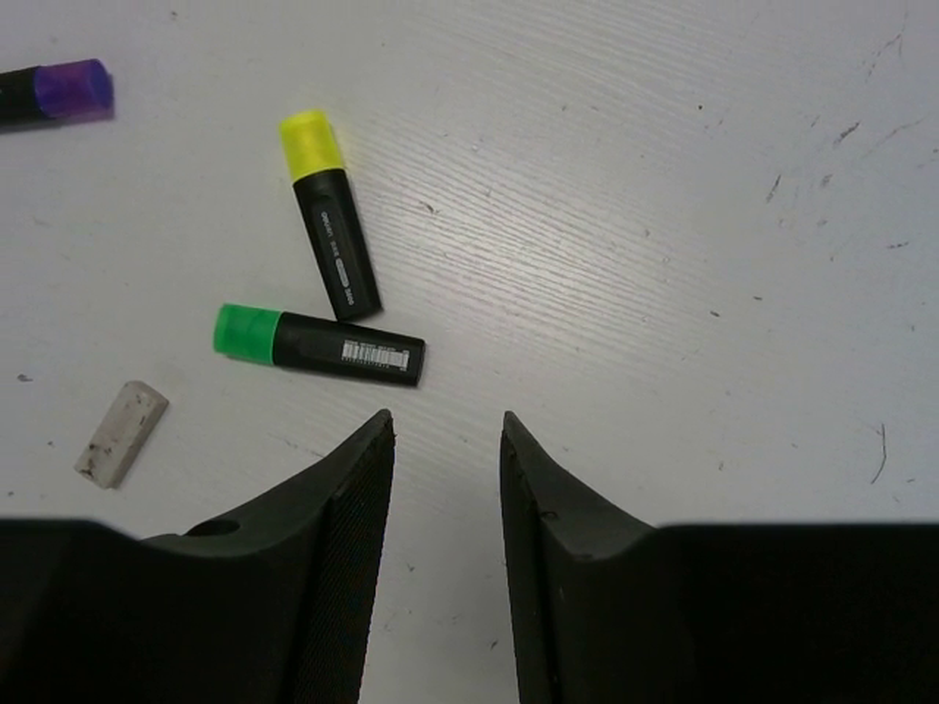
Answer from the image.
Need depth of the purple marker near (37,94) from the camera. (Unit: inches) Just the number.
11.7
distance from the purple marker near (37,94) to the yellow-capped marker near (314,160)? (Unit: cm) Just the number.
15.5
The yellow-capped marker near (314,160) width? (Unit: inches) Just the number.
1.0
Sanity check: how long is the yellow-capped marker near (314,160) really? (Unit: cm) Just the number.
10.6
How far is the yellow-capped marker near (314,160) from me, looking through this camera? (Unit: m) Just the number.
0.284
